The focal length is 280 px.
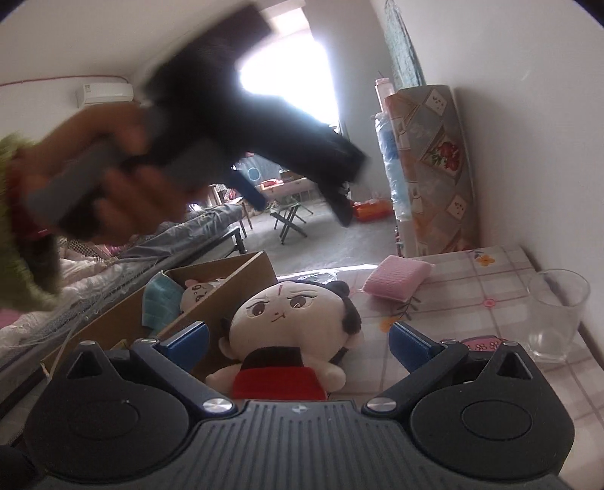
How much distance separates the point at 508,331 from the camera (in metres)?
0.26

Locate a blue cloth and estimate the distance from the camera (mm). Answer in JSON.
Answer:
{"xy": [160, 301], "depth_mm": 500}

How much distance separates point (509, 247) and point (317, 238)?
6.032 feet

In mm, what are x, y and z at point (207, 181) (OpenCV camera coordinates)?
(-55, -45, 156)

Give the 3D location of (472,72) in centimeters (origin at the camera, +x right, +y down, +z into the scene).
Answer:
(36.7, -39.8, 42.4)

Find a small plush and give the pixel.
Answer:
[198,290]

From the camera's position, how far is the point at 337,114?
2.31 m

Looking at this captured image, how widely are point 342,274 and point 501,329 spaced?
0.31 metres

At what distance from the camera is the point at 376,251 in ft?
5.47

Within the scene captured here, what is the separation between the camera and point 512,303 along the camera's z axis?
293 millimetres

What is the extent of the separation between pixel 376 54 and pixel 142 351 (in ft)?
8.69

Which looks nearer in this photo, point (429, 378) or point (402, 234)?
point (429, 378)

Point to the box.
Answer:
[226,275]

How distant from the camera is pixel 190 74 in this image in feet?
0.39

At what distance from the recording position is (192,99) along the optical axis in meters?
0.13

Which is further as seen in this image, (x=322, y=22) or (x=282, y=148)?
(x=322, y=22)

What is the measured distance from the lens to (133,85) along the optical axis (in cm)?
271.4

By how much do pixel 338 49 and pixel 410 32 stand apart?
1.52 meters

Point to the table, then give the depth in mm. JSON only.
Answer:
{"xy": [502, 271], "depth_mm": 358}

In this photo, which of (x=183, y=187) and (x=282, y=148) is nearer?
(x=183, y=187)

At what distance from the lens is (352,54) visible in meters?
2.00
